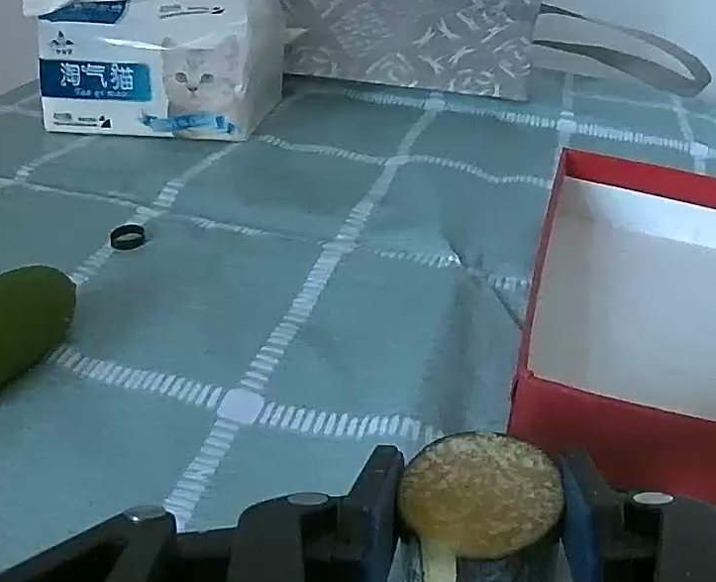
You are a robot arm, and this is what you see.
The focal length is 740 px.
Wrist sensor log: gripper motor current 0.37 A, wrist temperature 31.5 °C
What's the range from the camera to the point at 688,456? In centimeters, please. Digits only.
18.4
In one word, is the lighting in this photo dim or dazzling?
Dim
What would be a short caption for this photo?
Gripper above a checked tablecloth
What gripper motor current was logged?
0.37 A
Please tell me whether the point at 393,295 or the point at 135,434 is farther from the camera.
point at 393,295
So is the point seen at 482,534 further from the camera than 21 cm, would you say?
No.
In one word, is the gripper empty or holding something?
Holding
